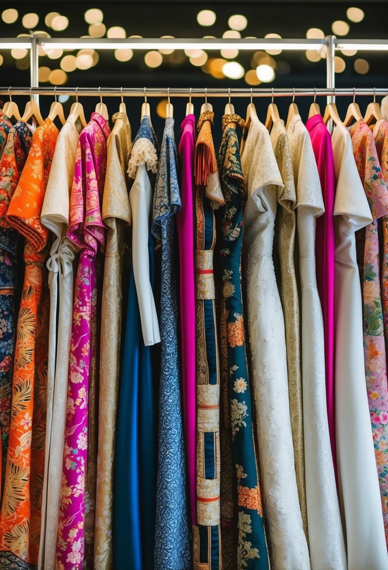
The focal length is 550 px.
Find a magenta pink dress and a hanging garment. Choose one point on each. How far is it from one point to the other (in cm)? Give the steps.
Magenta pink dress: pixel (187, 297), depth ≈ 153.6 cm
Hanging garment: pixel (290, 302), depth ≈ 158.6 cm
Difference in the image plane ≈ 29.6 cm
Depth difference = 158.6 − 153.6 = 5.0 cm
Straight-line distance = √(difference in the image plane² + depth difference²) = √(29.6² + 5.0²) = 30.0 cm
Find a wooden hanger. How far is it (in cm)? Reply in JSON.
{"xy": [272, 113], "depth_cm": 177.5}
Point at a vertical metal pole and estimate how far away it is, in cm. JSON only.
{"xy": [330, 66], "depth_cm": 190.5}
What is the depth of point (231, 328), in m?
1.542
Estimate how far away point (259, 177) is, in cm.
153.4
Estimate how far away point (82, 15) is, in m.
2.421
